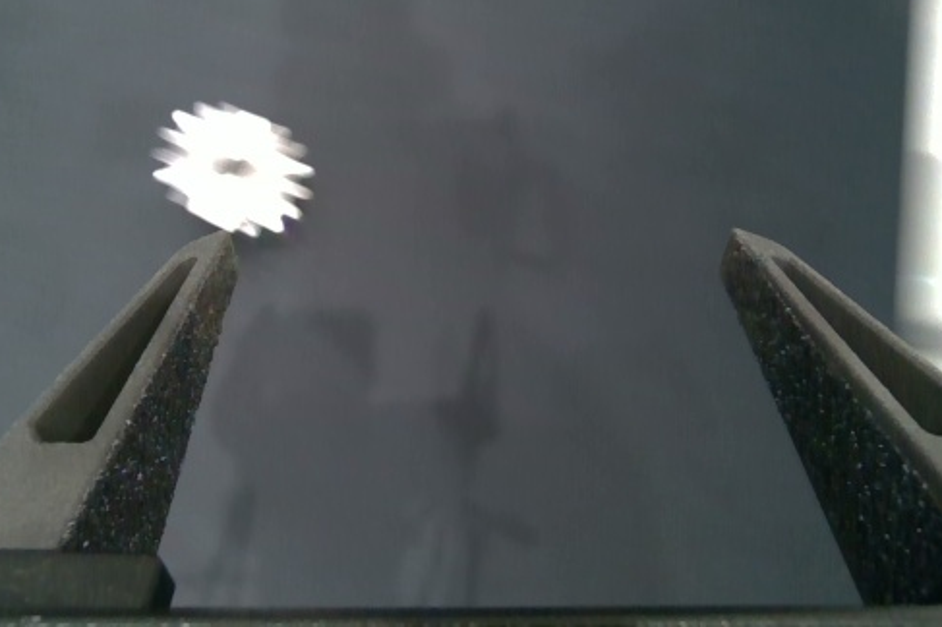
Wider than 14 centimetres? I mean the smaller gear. no
